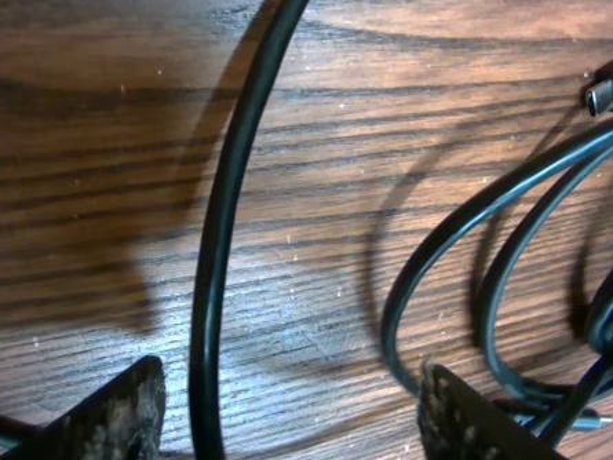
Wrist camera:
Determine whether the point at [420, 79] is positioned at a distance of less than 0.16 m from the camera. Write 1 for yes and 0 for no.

1

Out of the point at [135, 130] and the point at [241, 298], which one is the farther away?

The point at [241, 298].

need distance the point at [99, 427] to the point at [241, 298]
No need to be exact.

0.05 m.

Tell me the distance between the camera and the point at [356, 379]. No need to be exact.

0.13 m.

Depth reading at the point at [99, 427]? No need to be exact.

0.07 m.

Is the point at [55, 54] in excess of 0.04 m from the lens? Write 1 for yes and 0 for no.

1

